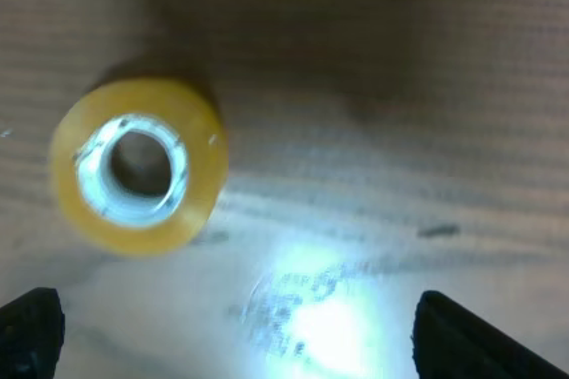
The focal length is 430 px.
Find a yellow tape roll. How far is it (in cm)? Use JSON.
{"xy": [141, 226], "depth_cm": 13.9}
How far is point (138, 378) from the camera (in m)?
0.175
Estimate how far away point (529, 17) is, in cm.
12.8
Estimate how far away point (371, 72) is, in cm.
13.7
